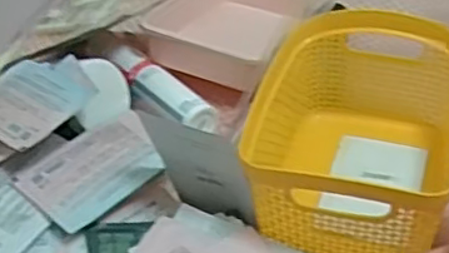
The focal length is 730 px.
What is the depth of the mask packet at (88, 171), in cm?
60.5
